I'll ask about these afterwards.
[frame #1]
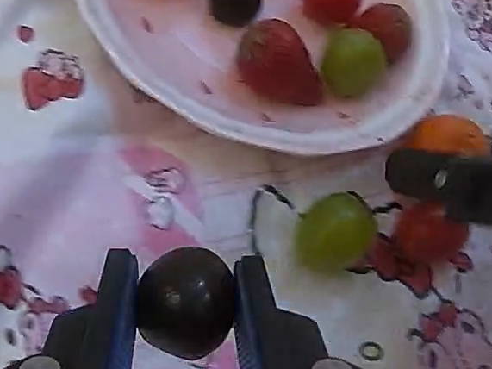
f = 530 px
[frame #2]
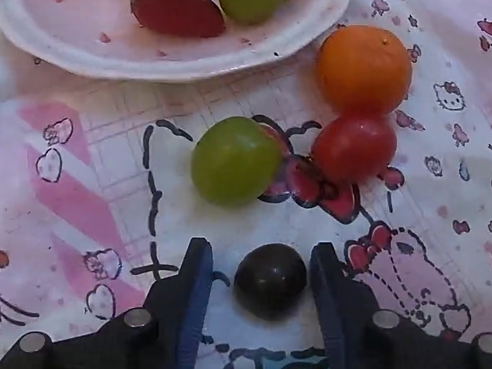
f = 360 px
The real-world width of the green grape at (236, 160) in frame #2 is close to 0.029m.
